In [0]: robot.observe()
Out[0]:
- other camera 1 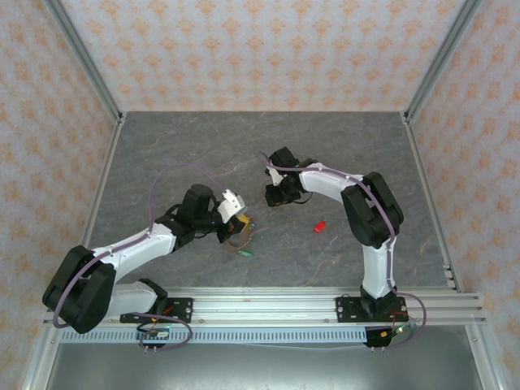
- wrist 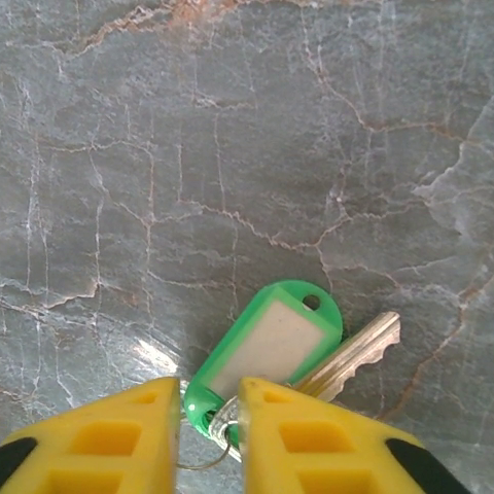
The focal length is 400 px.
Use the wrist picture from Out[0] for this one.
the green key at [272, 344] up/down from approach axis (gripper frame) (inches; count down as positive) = -0.4
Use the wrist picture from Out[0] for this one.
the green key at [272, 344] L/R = right
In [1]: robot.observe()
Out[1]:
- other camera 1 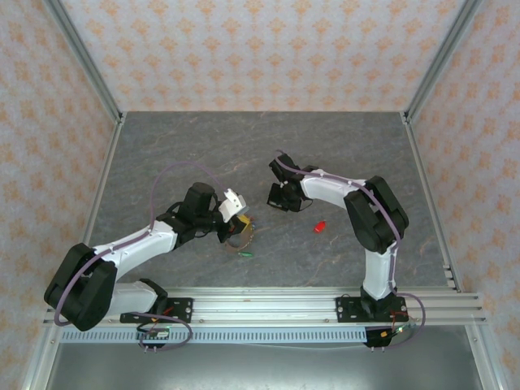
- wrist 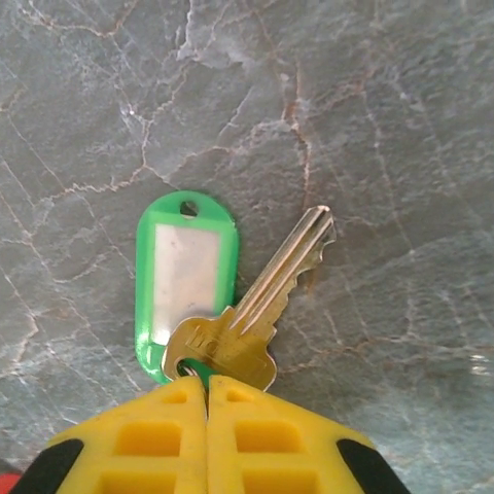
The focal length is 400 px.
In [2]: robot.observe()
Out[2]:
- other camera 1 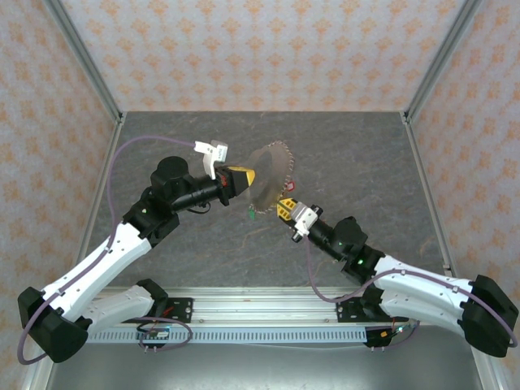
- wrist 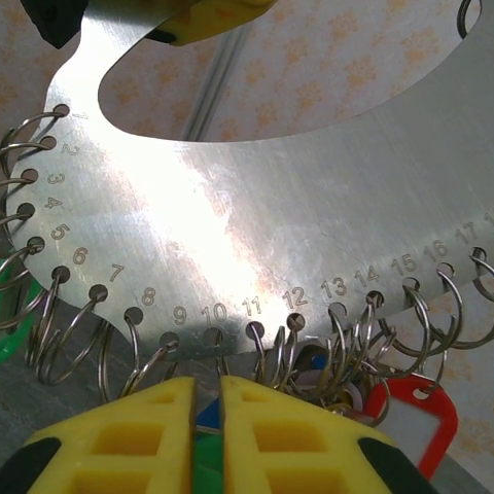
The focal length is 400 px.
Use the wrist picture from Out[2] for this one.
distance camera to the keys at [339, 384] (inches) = 3.7
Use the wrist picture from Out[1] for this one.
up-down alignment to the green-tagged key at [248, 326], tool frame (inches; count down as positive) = -0.7
